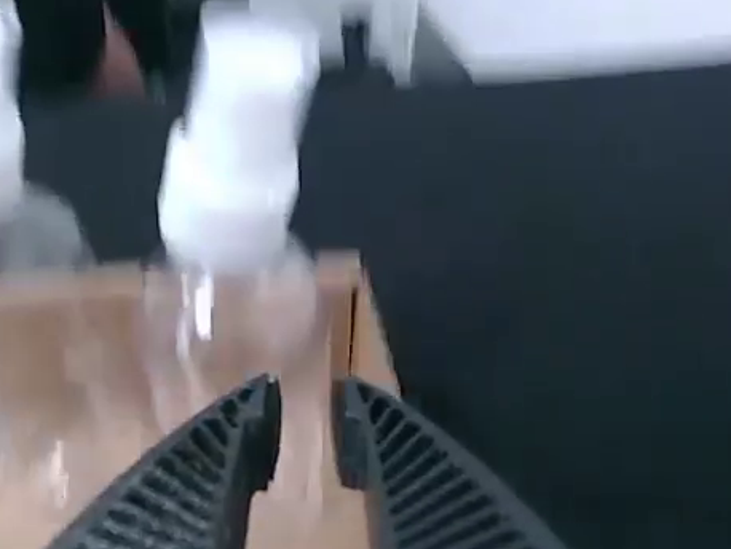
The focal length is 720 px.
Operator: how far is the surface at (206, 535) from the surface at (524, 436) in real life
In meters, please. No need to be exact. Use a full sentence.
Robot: Between the surface at (524, 436) and the surface at (206, 535), the distance is 0.15 m.
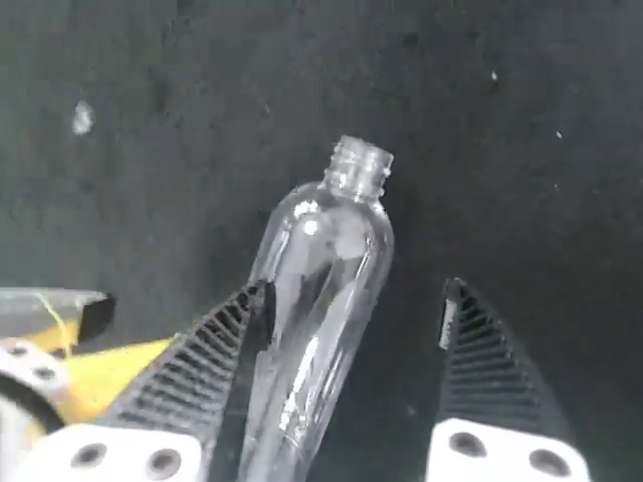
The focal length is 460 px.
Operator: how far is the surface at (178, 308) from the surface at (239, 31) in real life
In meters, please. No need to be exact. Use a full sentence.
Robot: Between the surface at (239, 31) and the surface at (178, 308), the distance is 0.11 m.
